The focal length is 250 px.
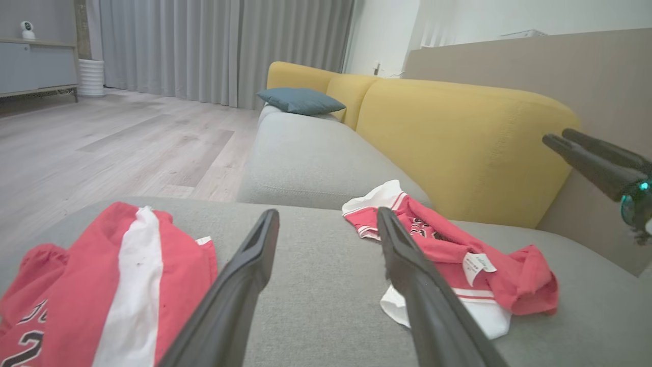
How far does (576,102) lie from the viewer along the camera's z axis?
2.295ft

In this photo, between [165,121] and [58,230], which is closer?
[58,230]

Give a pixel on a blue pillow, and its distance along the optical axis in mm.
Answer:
(301,100), 1633 mm

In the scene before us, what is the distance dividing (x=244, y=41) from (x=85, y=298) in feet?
12.181

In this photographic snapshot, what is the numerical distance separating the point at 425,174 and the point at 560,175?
36.0 centimetres

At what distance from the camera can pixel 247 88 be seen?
3377mm

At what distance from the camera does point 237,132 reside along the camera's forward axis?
2.274 m

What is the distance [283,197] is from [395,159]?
0.626 m

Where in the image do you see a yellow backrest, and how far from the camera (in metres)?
(458, 137), 0.727 metres

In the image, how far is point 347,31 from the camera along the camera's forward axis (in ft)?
10.739

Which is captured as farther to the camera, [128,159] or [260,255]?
[128,159]

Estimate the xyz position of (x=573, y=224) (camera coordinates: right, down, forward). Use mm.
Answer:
(704, 84, 681)

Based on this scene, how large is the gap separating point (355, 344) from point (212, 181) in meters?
1.245

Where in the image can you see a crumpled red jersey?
(509, 285)

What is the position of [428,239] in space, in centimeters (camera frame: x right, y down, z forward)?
(13.6, 6.0, 33.1)

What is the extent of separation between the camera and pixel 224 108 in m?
3.149

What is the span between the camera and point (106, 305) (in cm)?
17.3

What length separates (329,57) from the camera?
338.0 centimetres

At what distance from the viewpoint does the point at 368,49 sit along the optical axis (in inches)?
98.19

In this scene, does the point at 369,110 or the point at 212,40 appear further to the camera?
the point at 212,40
